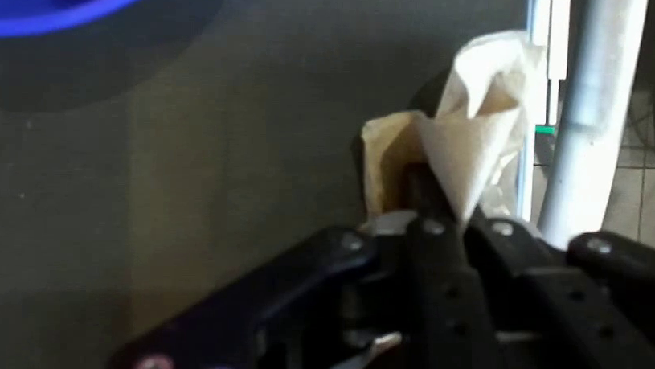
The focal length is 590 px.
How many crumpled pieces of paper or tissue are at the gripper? one
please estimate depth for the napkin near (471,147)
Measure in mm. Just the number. 136
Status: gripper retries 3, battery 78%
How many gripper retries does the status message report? 3
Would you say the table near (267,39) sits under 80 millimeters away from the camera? No.
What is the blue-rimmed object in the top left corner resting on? a dark flat surface
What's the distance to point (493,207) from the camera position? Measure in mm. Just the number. 145
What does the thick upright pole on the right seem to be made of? metal
